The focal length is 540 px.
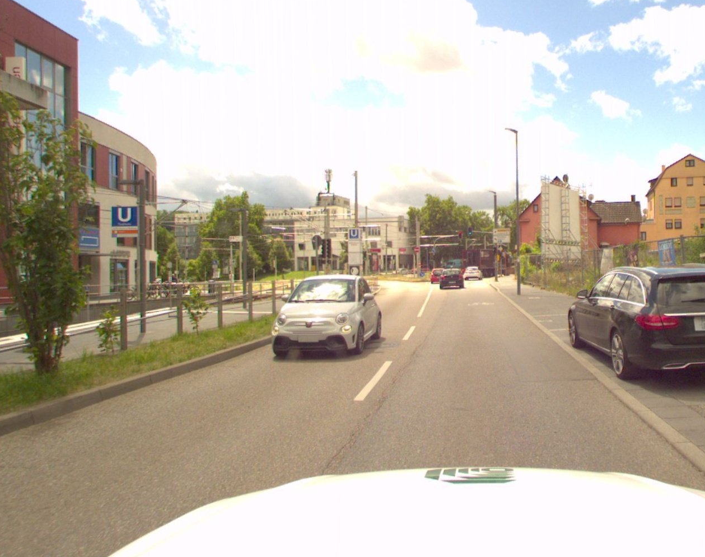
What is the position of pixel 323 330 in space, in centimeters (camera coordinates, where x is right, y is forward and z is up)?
(-43, 1033, -95)

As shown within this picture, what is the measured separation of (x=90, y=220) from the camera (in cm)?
765

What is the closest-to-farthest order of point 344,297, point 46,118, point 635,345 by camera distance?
1. point 635,345
2. point 46,118
3. point 344,297

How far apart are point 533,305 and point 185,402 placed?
15.1 m

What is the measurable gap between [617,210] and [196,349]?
2468 inches

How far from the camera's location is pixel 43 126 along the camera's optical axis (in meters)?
7.80

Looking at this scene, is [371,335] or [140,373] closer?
[140,373]

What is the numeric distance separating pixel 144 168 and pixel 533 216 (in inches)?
1531

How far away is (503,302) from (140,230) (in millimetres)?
14198

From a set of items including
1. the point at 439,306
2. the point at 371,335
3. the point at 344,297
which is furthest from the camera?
the point at 439,306

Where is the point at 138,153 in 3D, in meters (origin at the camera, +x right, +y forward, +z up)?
(-16.70, 48.48, 10.09)

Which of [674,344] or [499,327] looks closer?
[674,344]

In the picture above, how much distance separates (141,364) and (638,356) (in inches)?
285

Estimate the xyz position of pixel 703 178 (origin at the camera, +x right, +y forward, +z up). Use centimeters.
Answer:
(5041, 6939, 1410)

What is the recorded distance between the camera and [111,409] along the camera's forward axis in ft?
22.4

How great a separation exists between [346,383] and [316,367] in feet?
5.09

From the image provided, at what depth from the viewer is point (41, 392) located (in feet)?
22.9

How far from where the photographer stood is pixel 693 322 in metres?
5.63

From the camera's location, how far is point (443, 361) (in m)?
9.29

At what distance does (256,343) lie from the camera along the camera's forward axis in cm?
1192

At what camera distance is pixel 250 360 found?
10.5 meters

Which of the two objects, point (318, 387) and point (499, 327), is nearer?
point (318, 387)

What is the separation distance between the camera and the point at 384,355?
1007 cm
